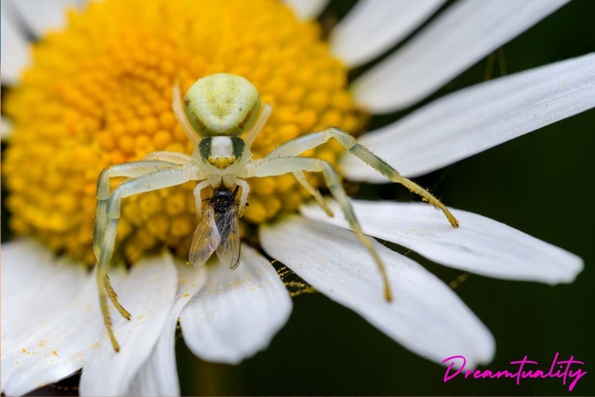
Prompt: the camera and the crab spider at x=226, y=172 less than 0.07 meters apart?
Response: Yep

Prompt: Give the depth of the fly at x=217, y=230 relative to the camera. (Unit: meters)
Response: About 0.047 meters from the camera.

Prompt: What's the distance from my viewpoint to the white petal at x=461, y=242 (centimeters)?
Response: Roughly 4.4 centimeters from the viewpoint.

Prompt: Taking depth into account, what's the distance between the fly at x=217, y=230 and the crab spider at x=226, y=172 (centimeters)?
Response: Around 0.3 centimeters, point to point.

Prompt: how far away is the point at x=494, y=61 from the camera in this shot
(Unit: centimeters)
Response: It's about 5.7 centimeters away.

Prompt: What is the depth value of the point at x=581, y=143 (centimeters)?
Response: Estimated at 5.2 centimeters.

